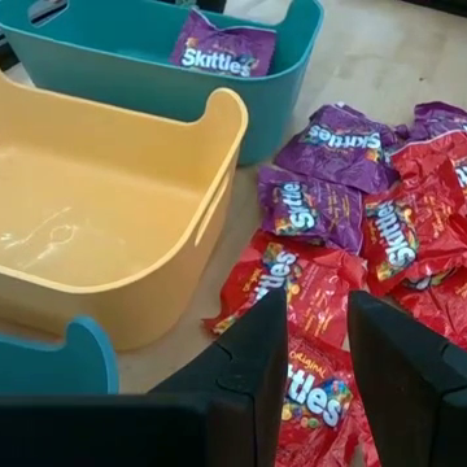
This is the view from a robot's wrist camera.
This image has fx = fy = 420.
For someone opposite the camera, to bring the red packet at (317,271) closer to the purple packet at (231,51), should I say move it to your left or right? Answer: right
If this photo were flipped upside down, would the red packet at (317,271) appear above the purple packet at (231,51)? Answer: yes
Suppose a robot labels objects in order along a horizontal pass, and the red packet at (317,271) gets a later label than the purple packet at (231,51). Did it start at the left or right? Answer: left
